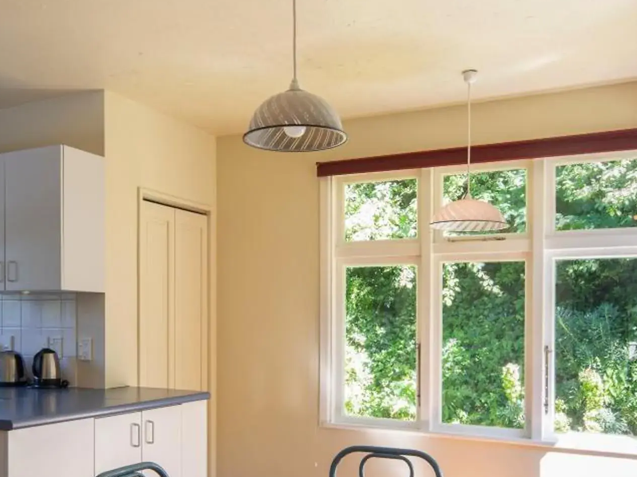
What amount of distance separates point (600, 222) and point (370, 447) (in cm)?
197

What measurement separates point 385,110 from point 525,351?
1.60 m

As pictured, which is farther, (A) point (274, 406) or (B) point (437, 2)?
(A) point (274, 406)

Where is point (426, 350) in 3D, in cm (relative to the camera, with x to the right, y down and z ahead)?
(62, 67, 433)

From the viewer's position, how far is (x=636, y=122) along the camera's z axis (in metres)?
4.01

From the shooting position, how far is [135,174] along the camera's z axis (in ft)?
13.9

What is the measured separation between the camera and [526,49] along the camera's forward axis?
11.9 ft

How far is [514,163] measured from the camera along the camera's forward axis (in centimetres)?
424

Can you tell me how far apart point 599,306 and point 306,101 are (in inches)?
97.9

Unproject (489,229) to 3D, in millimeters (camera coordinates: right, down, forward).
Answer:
(858, -26, 3905)

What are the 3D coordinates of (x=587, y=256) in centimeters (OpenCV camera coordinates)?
(140, 11, 405)

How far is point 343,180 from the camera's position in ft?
15.3

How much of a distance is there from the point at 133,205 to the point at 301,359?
1.39 metres

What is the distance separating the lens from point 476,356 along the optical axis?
424 cm

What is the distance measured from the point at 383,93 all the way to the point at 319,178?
2.32 feet

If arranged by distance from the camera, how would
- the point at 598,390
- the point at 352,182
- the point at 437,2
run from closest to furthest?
the point at 437,2 < the point at 598,390 < the point at 352,182

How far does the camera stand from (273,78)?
3.95m

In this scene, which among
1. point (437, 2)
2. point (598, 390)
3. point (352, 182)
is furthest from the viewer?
point (352, 182)

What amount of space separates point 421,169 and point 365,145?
380 mm

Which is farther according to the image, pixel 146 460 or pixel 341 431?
pixel 341 431

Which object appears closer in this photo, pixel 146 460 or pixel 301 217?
pixel 146 460

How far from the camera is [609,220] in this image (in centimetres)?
404

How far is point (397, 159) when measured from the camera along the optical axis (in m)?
4.47
